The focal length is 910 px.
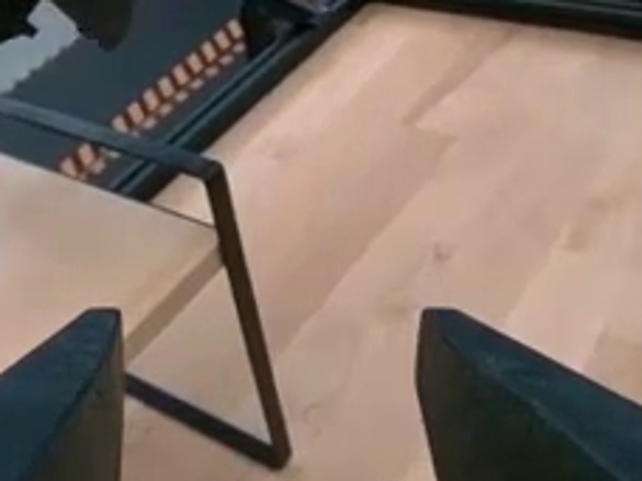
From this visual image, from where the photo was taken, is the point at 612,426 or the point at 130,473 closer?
the point at 612,426

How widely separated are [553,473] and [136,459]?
406mm

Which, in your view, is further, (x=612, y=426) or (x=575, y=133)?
(x=575, y=133)

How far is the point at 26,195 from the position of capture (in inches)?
15.41

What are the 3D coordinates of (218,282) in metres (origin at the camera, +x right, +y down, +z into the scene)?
(-0.064, 0.025, 0.553)

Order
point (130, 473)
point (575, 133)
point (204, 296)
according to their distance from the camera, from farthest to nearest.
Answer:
1. point (575, 133)
2. point (204, 296)
3. point (130, 473)

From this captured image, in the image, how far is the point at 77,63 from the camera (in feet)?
8.277

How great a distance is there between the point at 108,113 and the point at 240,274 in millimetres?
2004

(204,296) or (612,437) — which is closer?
(612,437)

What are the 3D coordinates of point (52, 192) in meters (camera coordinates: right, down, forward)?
(-0.119, -0.021, 0.390)

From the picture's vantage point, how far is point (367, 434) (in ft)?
1.502

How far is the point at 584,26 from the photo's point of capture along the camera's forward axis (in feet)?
2.347

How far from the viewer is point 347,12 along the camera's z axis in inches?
30.75

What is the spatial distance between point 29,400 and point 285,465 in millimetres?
383

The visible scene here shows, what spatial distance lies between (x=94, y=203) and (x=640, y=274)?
0.303 meters

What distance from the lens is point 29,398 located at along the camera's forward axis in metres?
0.077

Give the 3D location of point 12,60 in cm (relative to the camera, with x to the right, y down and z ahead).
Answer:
(-93.5, -54.6, 264.2)

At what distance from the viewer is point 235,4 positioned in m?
2.664

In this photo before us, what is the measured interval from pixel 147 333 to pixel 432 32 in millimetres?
489

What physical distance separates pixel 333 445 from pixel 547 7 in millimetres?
423

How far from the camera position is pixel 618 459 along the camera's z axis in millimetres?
72

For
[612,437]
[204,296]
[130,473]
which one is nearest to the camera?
[612,437]

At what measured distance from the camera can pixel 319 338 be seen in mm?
511
